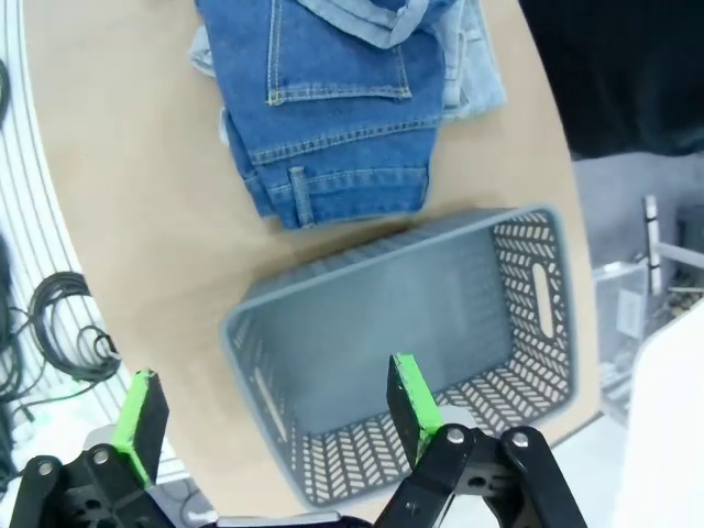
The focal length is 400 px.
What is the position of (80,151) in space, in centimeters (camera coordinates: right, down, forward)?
(-29.3, -13.1, 35.0)

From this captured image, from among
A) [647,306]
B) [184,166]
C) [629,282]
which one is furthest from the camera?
[647,306]

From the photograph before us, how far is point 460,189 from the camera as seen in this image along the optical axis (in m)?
0.427

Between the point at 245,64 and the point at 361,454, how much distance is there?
397 mm

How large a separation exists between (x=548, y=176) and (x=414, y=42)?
0.768 ft

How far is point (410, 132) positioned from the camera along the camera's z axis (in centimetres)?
36.3

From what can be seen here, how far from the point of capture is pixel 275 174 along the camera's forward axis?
1.105ft

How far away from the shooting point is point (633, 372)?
56.6cm

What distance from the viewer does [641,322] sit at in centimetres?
145.9

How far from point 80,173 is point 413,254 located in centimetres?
37.8

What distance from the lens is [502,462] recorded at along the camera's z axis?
0.090 metres

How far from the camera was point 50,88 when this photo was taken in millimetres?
326

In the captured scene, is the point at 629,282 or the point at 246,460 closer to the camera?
the point at 246,460

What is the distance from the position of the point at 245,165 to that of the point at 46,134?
0.837ft

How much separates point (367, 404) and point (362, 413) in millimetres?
13

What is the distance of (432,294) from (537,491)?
0.371 meters

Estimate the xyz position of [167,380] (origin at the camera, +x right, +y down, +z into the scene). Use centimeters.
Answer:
(-21.1, 12.4, 41.6)

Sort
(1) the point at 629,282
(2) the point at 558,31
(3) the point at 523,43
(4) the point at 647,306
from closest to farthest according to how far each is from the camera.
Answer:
1. (3) the point at 523,43
2. (2) the point at 558,31
3. (1) the point at 629,282
4. (4) the point at 647,306

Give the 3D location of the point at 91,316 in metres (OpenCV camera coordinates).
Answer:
(-0.396, 0.067, 0.519)

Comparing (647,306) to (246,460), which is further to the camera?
(647,306)

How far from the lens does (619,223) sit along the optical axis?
150.2 cm

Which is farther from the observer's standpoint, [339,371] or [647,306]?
[647,306]

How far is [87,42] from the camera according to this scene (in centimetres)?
32.4
